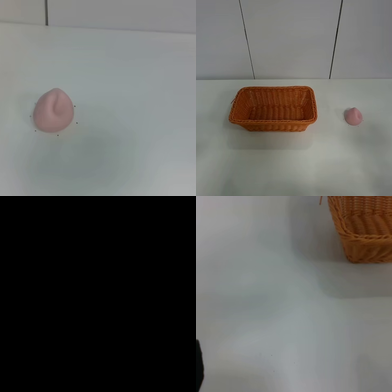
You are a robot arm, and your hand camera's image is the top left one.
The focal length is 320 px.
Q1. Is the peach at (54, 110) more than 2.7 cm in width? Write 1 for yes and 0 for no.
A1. 1

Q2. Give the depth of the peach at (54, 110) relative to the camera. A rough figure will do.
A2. About 47 cm

